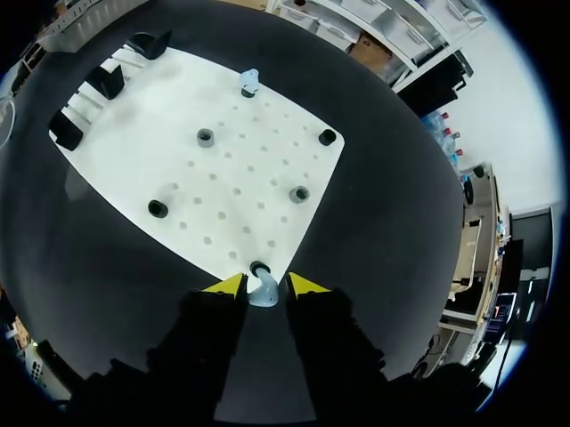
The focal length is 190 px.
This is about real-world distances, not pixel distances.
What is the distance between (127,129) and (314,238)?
18.1 cm

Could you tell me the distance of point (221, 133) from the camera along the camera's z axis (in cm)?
13.2

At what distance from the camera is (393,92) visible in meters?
0.22

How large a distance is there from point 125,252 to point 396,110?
36.6cm

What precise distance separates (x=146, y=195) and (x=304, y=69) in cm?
20.4

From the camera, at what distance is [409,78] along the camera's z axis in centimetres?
81.8

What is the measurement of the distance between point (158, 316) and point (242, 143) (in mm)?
151

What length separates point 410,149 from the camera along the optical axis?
0.21 metres

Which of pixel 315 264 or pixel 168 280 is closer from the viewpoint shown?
pixel 168 280

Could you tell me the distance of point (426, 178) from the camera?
21.3cm

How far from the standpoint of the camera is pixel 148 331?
0.10 meters

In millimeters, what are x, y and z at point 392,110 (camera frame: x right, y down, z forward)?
(174, -143, 209)

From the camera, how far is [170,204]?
11.6 cm

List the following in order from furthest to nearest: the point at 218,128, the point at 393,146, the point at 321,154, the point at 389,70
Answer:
the point at 389,70, the point at 393,146, the point at 321,154, the point at 218,128

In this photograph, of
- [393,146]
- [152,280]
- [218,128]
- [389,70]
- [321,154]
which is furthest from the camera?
[389,70]

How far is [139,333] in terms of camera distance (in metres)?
0.10

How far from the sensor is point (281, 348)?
0.425ft

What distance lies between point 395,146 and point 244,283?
0.768 feet

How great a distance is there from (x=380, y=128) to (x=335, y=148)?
94 mm

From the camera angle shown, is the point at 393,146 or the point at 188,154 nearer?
the point at 188,154

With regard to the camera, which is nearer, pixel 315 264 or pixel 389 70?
pixel 315 264

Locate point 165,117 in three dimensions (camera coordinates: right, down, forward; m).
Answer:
(-0.087, -0.072, 0.121)

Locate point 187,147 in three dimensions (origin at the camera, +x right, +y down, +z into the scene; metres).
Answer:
(-0.064, -0.045, 0.124)
